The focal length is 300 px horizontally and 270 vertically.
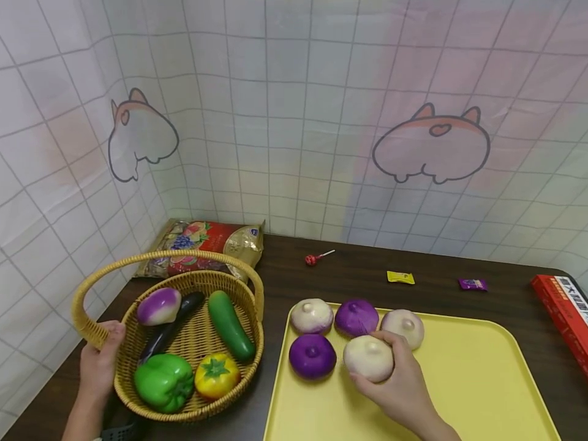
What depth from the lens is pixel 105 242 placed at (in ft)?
1.89

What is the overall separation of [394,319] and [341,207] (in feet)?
0.98

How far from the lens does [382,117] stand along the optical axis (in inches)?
21.50

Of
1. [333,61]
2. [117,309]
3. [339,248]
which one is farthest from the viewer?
[339,248]

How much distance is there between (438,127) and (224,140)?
0.42m

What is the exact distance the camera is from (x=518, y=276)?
28.42 inches

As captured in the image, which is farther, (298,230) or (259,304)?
(298,230)

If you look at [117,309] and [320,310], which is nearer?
[320,310]

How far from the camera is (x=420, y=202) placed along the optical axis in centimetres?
66.0

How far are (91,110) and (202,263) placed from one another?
36.8cm

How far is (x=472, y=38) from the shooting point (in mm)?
441

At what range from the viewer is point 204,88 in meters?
0.58

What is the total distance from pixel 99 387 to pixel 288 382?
0.894 ft

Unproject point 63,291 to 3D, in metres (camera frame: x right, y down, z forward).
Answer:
(-0.368, 0.125, 0.501)

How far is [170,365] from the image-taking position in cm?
46.9

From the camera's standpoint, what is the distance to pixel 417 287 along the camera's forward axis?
67.9 cm

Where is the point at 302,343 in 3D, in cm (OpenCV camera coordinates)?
(1.4, 23.2, 51.5)

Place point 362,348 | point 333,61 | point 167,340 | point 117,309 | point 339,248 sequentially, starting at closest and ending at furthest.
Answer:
point 362,348 < point 333,61 < point 167,340 < point 117,309 < point 339,248

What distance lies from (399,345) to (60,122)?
59.6 cm

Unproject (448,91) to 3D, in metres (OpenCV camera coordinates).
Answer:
(0.256, -0.236, 0.495)

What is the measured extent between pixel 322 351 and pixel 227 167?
1.534 ft

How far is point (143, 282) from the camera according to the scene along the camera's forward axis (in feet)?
2.26
